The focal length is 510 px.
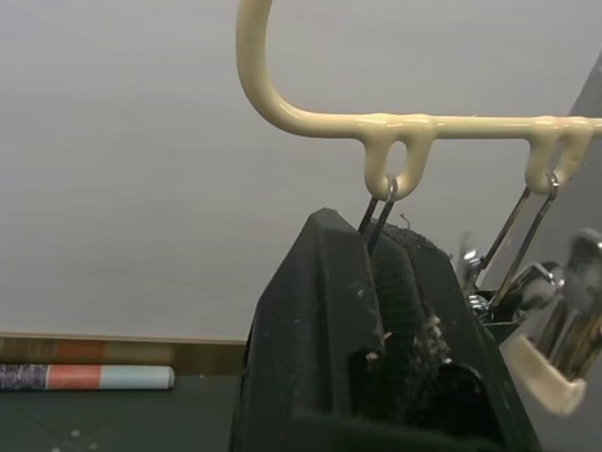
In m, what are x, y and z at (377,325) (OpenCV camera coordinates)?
(0.010, 0.013, 0.066)

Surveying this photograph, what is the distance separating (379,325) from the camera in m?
0.07

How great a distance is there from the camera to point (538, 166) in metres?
0.14

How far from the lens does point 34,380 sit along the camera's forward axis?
0.88m

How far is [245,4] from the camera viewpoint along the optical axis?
8.4cm

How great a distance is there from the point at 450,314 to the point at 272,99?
53mm

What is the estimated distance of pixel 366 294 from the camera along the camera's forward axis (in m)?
0.07

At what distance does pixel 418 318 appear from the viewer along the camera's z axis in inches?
2.75

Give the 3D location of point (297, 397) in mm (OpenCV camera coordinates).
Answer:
(-1, 21, 63)

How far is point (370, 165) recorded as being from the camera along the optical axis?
0.363 feet

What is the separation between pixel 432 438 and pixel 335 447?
0.034ft

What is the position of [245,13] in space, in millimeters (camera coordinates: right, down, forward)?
(-10, -36, 85)

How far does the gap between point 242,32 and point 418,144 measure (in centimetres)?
4.7

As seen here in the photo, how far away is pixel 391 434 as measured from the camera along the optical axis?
51mm

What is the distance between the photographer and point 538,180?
14.5 cm
